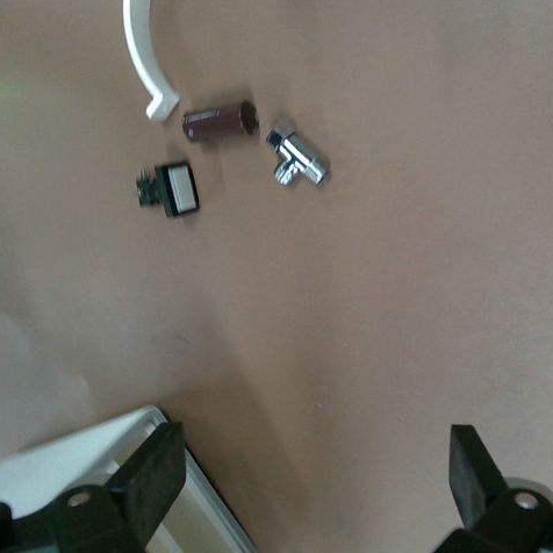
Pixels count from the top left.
To stop the white-faced switch from being pushed sideways into the chrome fitting, which side of the white-faced switch should a stopper go on, right or left, as the camera sees it?
a: left
b: right
b
Does dragging the white-faced switch rightward take it away from the middle of the image?
a: yes
b: no
b
